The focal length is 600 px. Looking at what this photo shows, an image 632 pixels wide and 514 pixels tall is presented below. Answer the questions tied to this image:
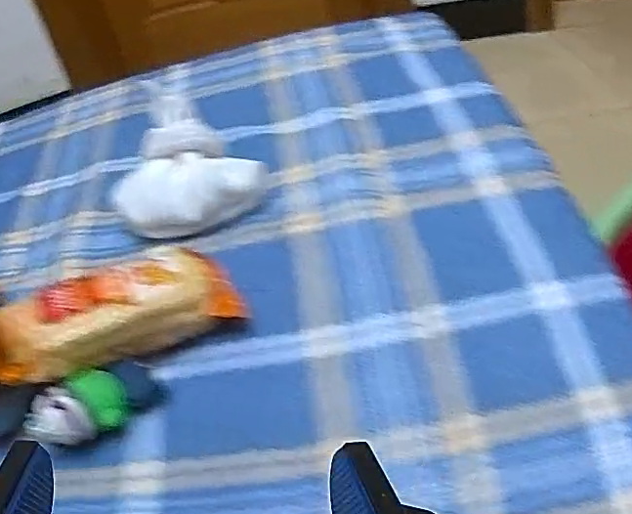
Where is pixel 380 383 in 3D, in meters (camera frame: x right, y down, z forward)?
(0.022, 0.041, 0.197)

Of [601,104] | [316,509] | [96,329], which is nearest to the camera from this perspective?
[316,509]

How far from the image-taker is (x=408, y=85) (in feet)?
1.092

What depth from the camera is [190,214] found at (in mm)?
260

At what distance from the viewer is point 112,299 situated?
8.02 inches

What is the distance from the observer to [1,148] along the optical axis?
1.273 feet

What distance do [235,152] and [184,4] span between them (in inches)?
61.66

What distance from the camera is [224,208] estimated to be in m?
0.263

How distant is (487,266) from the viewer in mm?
226

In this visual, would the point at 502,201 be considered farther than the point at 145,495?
Yes

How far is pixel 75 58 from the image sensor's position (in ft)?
5.015

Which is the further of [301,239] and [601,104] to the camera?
[601,104]

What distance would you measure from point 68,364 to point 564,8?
1.964 meters

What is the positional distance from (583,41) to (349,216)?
63.80 inches

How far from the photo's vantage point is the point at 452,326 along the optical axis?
0.685 ft

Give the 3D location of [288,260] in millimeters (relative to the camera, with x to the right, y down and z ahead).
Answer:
(-11, 1, 248)

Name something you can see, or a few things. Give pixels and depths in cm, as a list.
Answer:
- snack wrapper (113, 315): 19.9 cm
- small toy (94, 398): 18.7 cm

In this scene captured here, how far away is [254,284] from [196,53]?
168.6 cm
